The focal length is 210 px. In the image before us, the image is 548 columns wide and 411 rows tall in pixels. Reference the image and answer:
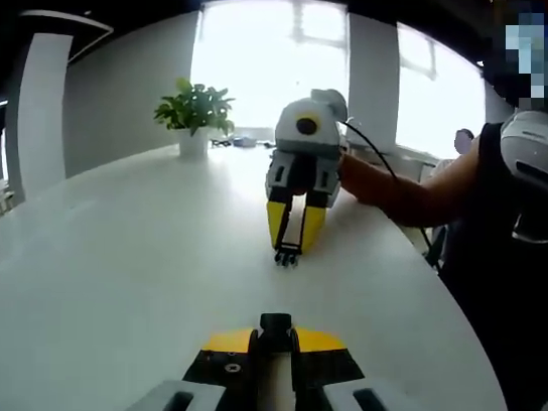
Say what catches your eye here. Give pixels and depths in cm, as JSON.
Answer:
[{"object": "potted plant", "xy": [194, 113], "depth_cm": 77.2}, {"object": "white pillar", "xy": [372, 73], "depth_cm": 190.4}, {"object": "broad white bench", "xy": [119, 279], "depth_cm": 15.2}]

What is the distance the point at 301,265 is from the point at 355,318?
7.6 centimetres

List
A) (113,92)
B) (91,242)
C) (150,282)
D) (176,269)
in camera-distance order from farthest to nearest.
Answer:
(113,92) → (91,242) → (176,269) → (150,282)

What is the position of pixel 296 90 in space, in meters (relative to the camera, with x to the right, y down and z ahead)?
(0.252, -1.280, 2.105)

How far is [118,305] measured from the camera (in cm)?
12.4

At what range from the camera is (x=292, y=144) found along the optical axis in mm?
231

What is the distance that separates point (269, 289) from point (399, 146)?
260.8 cm

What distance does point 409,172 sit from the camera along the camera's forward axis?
220.0 cm

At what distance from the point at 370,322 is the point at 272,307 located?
7.6cm

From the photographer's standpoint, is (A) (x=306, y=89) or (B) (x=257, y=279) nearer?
(B) (x=257, y=279)

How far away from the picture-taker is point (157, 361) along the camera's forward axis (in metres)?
0.090

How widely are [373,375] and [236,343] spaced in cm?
8.9

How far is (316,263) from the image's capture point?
20.1 cm

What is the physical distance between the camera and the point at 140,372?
7.8 cm

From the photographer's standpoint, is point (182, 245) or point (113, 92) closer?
point (182, 245)

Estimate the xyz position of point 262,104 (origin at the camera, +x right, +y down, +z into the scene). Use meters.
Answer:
(-0.120, -1.125, 2.174)

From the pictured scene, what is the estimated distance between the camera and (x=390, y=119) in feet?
6.779

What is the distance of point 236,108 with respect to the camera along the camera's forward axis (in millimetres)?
2191
